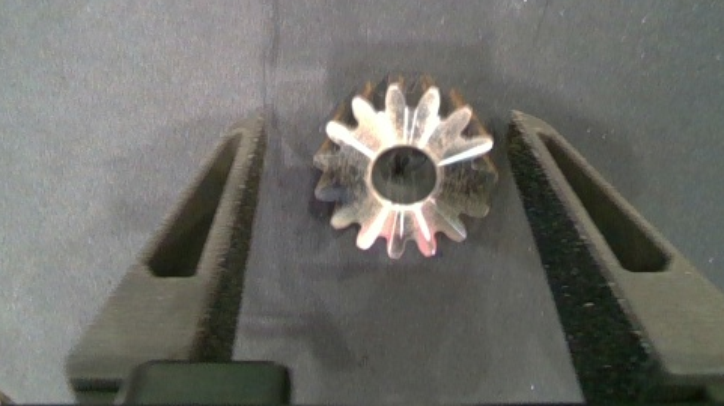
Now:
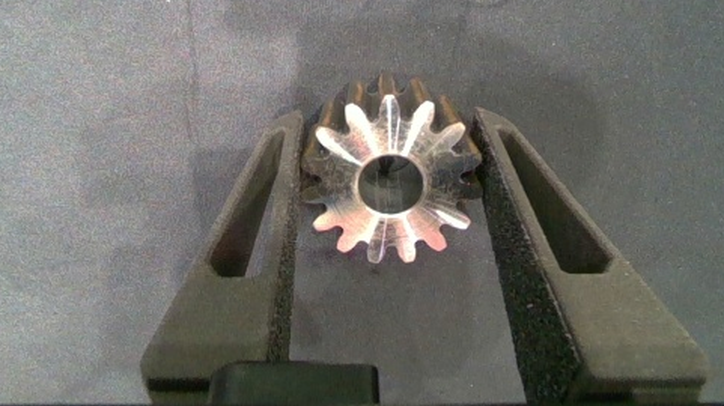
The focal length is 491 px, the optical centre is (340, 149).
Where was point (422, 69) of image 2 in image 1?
[503, 45]
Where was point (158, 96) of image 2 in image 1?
[237, 60]
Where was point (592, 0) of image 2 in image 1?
out of view
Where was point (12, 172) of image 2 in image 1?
[85, 132]
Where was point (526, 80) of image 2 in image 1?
[611, 58]
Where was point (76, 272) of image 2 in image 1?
[134, 240]
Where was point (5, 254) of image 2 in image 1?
[67, 217]
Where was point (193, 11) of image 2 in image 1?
out of view
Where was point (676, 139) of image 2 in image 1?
out of view
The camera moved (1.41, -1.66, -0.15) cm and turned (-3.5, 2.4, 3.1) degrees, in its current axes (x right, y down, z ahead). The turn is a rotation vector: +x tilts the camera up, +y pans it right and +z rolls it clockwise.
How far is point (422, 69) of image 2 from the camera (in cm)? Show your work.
Same point in image 1: (503, 45)
Lens distortion: small
Corrected for the turn = (503, 45) rotated by (3.5, -2.4, -3.1) degrees = (476, 7)
Disparity in y = 7 - 69 = -62 px
Pixels from centre = 7 - 149 = -142 px
Depth = (focal length * move down - pixels from centre * move ahead) / disparity = (491 * (-1.66) - (-142) * (-0.15)) / (-62) = (-815.06 - 21.3) / (-62) = -836.36 / (-62) = 13.5 cm
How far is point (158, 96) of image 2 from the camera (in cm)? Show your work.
Same point in image 1: (237, 60)
Lens distortion: small
Corrected for the turn = (237, 60) rotated by (3.5, -2.4, -3.1) degrees = (208, 34)
Disparity in y = 34 - 96 = -62 px
Pixels from centre = 34 - 149 = -115 px
Depth = (focal length * move down - pixels from centre * move ahead) / disparity = (491 * (-1.66) - (-115) * (-0.15)) / (-62) = (-815.06 - 17.25) / (-62) = -832.31 / (-62) = 13.4 cm
